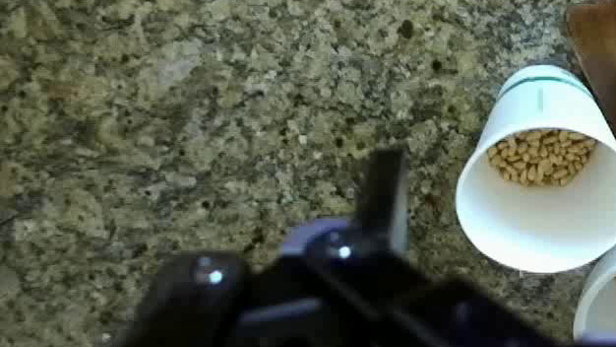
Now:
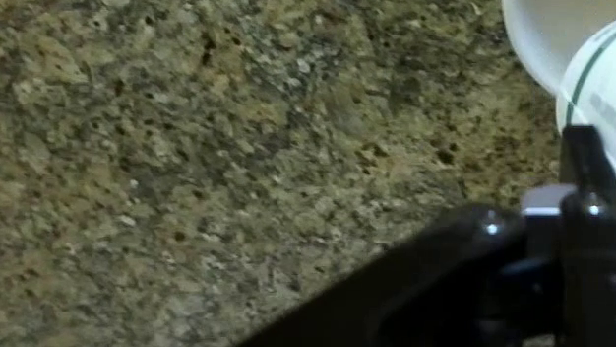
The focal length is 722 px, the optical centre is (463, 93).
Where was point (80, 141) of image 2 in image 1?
[64, 287]
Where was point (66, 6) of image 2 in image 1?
[122, 171]
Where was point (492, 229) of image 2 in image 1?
on the gripper
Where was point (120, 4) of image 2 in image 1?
[183, 184]
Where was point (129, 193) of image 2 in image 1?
[94, 345]
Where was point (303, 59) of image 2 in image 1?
hidden
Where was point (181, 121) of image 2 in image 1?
hidden
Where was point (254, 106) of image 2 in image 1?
hidden
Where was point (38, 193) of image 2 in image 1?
out of view
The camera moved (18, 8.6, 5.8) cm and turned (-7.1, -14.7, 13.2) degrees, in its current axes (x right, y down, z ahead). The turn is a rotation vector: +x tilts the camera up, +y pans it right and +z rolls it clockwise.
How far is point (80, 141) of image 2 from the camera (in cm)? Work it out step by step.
Match in image 1: (64, 287)
Lens distortion: small
With the camera's turn undone = (64, 287) rotated by (7.1, 14.7, -13.2) degrees = (323, 237)
Shift in x = 323 - 80 = 243 px
Pixels from centre = 323 - 463 = -140 px
Depth = (focal length × move right - pixels from centre × move ahead) / shift = (722 × 18 - (-140) × 5.8) / 243 = (12996 - (-812)) / 243 = 13808 / 243 = 56.8 cm
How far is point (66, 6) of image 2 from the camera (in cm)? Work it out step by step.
Match in image 1: (122, 171)
Lens distortion: small
With the camera's turn undone = (122, 171) rotated by (7.1, 14.7, -13.2) degrees = (343, 128)
Shift in x = 343 - 66 = 277 px
Pixels from centre = 343 - 463 = -120 px
Depth = (focal length × move right - pixels from centre × move ahead) / shift = (722 × 18 - (-120) × 5.8) / 277 = (12996 - (-696)) / 277 = 13692 / 277 = 49.4 cm
